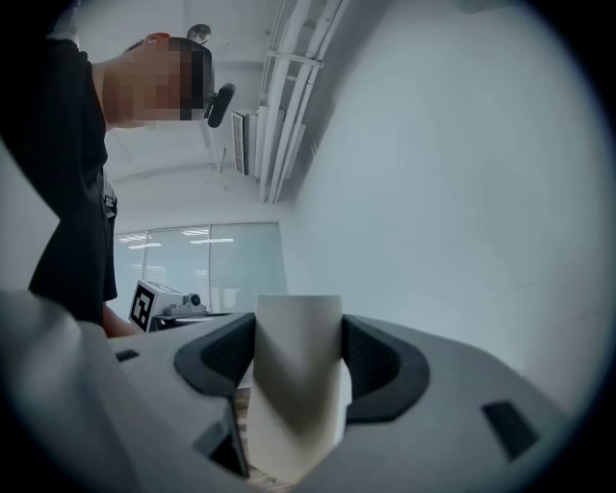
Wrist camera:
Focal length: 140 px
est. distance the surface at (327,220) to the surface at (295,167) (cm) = 131
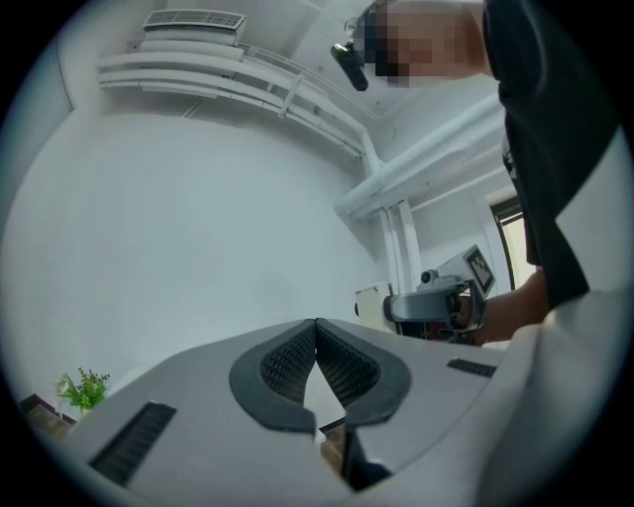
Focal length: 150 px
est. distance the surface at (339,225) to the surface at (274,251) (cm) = 68
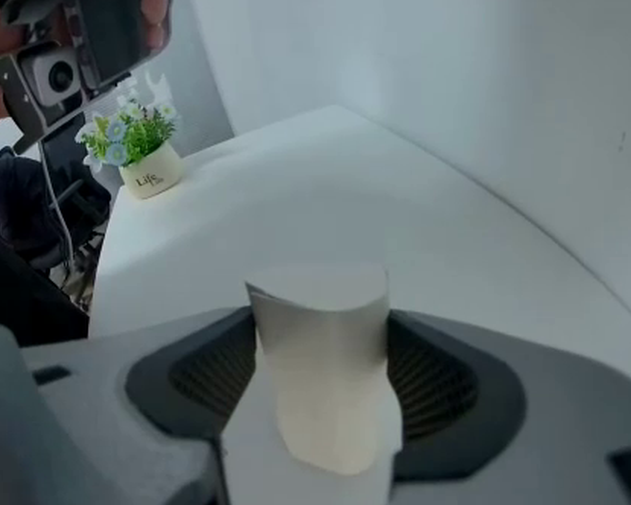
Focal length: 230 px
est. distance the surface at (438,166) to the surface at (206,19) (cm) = 175
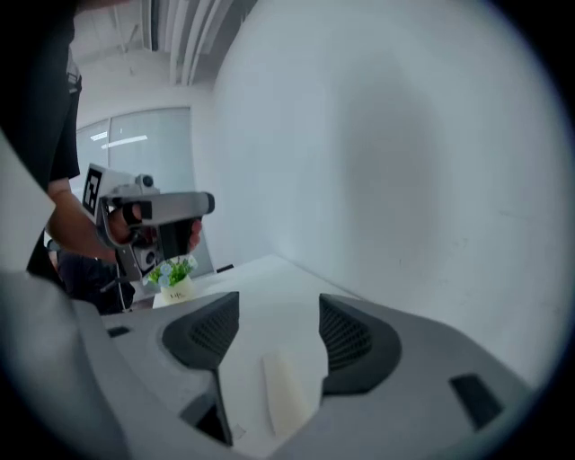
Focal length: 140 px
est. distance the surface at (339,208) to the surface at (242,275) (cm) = 47
